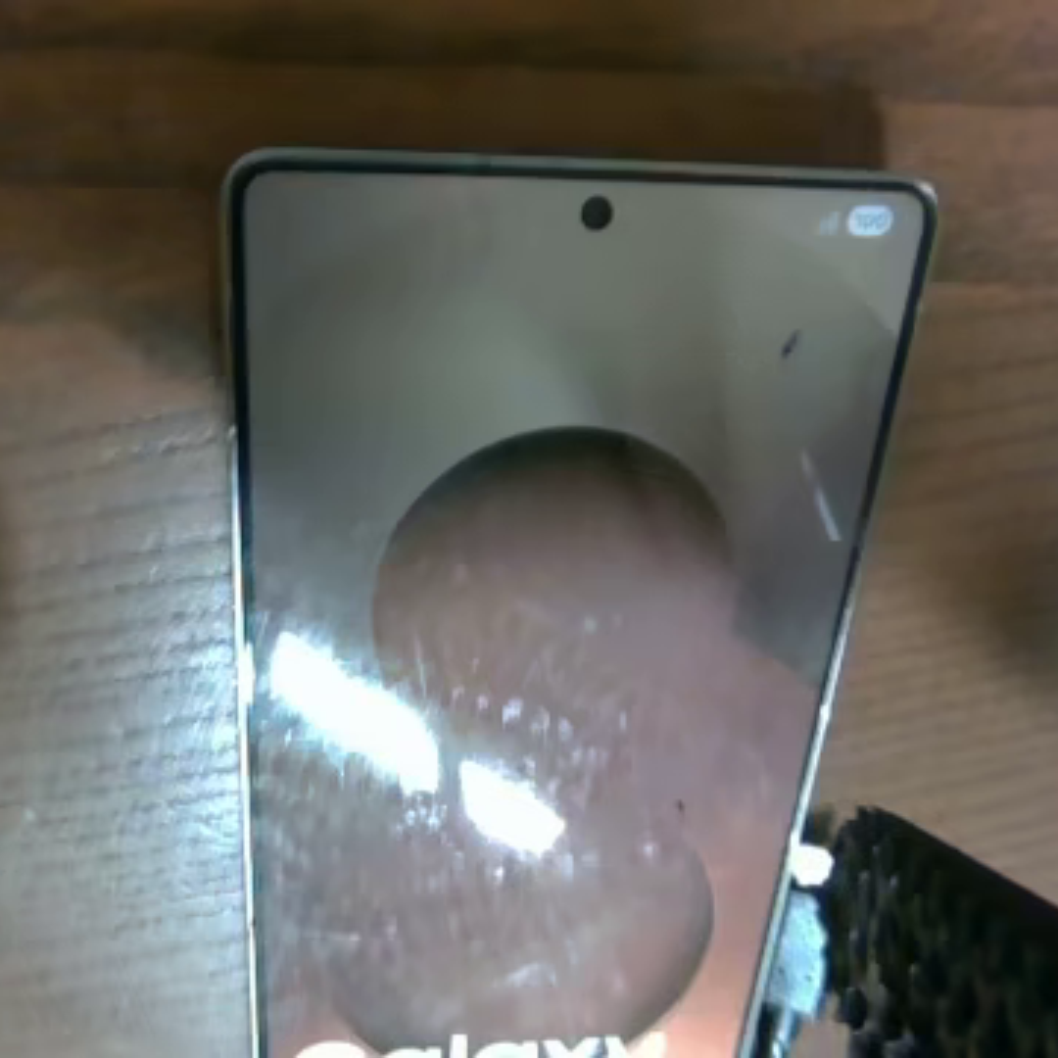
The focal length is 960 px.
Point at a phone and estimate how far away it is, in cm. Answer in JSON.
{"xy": [568, 351], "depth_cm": 10.5}
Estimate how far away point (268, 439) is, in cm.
10.6
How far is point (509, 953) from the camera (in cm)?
14.0
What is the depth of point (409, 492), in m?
0.109
